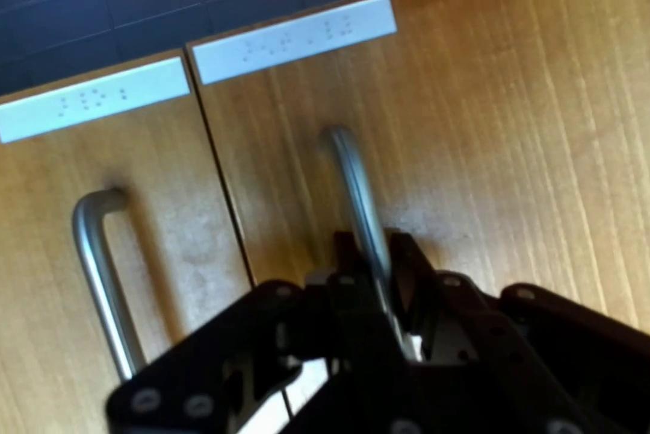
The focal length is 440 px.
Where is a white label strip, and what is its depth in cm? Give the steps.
Location: (153, 83)
Opposite edges: (85, 82), (95, 119)
Size in pixels = sqrt((95 - 85)^2 + (119 - 82)^2) = 38 px
Actual size: about 1.5 cm
Depth = focal length * actual size / size in pixels = 440 * 1.5 / 38 = 17.4 cm
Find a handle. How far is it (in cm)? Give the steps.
Location: (102, 202)
Opposite edges: (96, 192), (118, 374)
Size in pixels = sqrt((118 - 96)^2 + (374 - 192)^2) = 183 px
Actual size: about 6.3 cm
Depth = focal length * actual size / size in pixels = 440 * 6.3 / 183 = 15.1 cm
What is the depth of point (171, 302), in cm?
18.0
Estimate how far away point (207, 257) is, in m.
0.179
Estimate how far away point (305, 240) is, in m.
0.173
